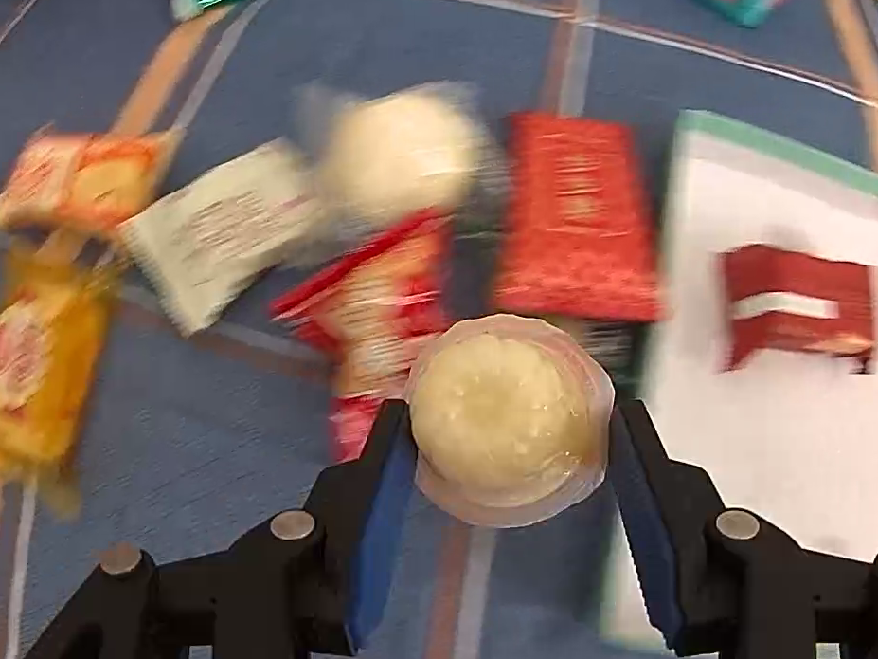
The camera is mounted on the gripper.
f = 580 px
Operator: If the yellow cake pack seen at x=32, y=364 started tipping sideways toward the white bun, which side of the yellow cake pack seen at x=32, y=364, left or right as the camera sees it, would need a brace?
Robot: right
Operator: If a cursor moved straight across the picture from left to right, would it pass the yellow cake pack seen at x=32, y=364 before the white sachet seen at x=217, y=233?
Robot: yes
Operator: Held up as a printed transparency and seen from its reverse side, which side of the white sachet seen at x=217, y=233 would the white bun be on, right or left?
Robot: left
